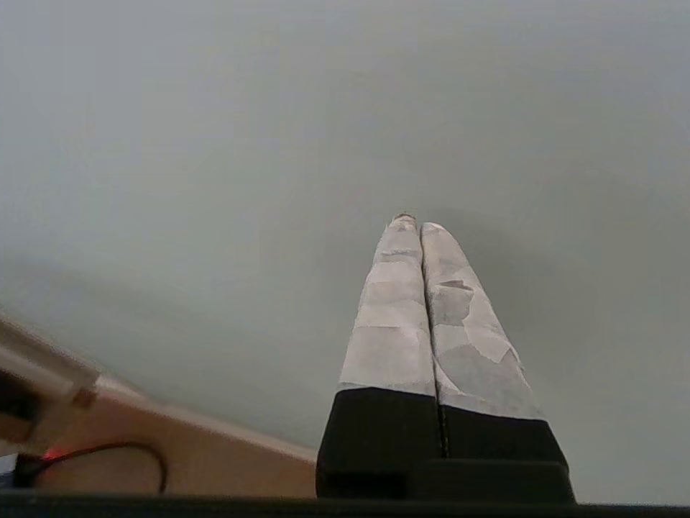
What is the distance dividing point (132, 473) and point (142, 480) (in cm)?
2.6

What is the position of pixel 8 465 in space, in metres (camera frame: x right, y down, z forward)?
(-0.639, 0.393, 0.907)

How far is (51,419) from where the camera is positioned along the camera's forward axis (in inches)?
39.55

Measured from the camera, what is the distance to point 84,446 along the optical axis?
0.964 metres

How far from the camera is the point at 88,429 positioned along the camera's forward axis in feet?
3.217

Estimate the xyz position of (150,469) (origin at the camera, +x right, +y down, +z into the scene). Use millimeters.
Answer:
(-380, 412, 921)

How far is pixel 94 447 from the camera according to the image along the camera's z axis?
0.958m

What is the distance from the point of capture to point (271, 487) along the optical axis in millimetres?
871

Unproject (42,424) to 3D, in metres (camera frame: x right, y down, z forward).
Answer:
(-0.637, 0.348, 1.001)

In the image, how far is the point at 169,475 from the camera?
0.910m

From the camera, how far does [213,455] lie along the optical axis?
92.4 centimetres

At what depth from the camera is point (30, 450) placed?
0.974 m

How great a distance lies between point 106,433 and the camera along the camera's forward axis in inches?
38.26
